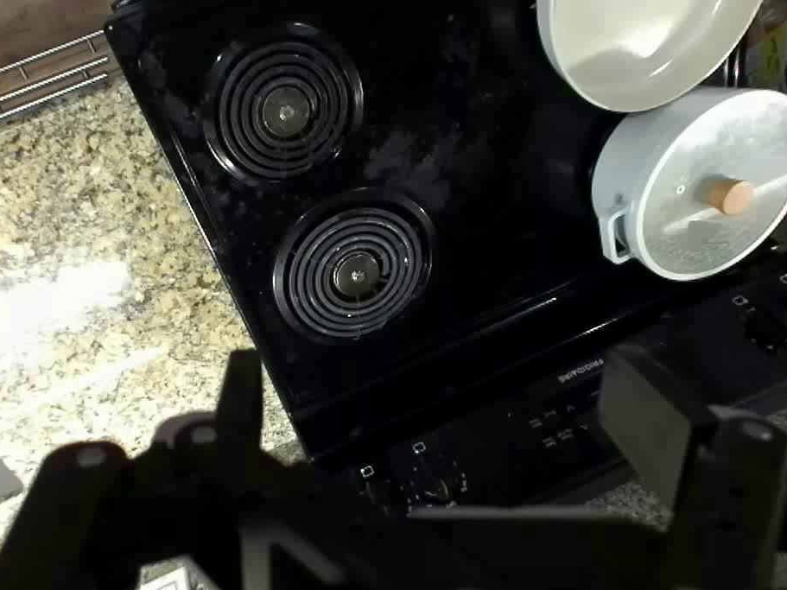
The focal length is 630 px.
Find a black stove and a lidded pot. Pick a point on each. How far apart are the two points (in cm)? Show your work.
Black stove: at (479, 190), depth ≈ 84.2 cm
Lidded pot: at (703, 219), depth ≈ 83.4 cm
Difference across the image ≈ 29.5 cm
Depth difference = 84.2 − 83.4 = 0.8 cm
Distance = √(difference across the image² + depth difference²) = √(29.5² + 0.8²) = 29.5 cm
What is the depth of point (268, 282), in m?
0.816
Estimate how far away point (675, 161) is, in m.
0.775
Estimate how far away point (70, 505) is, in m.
0.094
